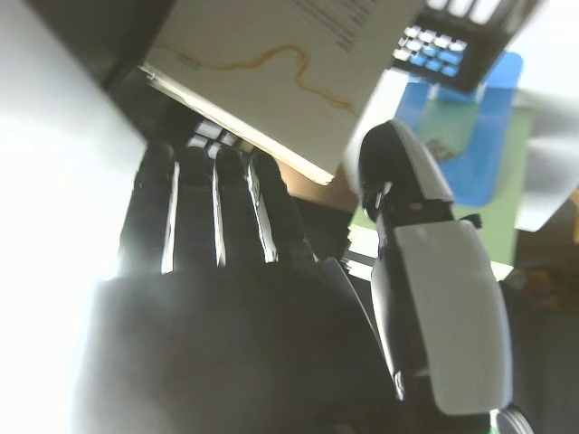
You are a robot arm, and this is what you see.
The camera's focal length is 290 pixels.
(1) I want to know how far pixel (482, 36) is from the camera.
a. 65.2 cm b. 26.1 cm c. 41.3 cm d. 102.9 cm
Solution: b
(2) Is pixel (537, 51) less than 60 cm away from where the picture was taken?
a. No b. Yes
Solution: b
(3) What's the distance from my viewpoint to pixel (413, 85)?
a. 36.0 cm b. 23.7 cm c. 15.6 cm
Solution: a
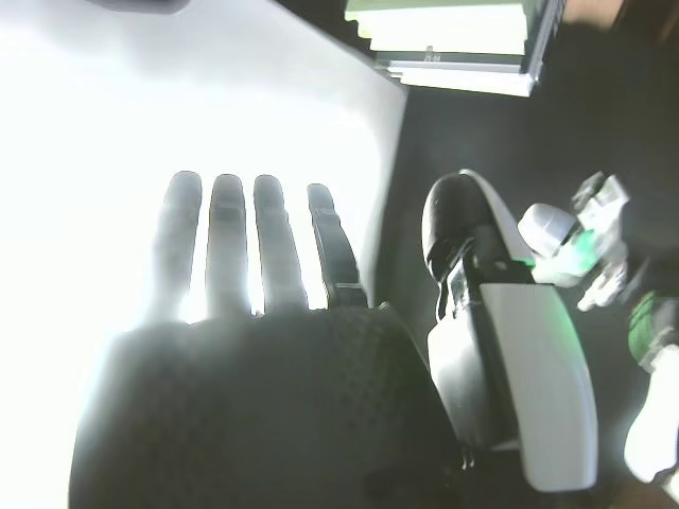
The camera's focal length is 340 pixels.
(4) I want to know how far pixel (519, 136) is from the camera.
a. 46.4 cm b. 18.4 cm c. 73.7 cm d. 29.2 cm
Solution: c
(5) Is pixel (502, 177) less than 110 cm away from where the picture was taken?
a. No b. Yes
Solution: b
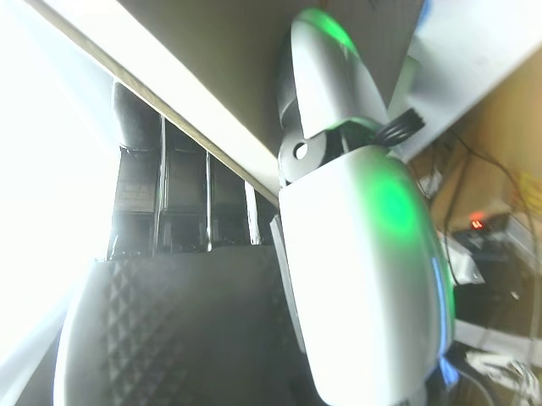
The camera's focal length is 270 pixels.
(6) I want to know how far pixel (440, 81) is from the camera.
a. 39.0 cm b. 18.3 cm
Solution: a
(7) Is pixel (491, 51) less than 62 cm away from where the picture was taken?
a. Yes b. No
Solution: a
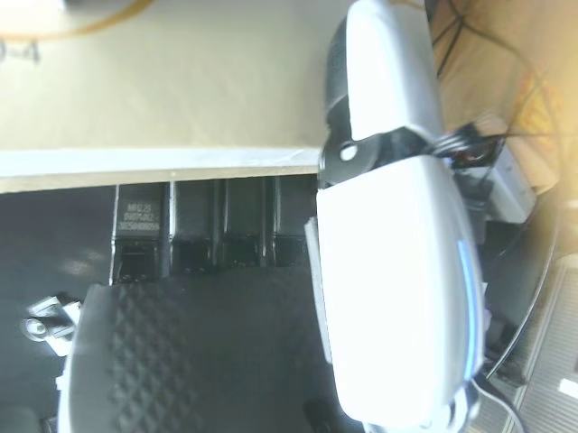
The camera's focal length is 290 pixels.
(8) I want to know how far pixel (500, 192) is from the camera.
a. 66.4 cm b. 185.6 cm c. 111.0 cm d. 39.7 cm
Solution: d
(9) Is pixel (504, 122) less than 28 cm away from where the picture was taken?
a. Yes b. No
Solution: b
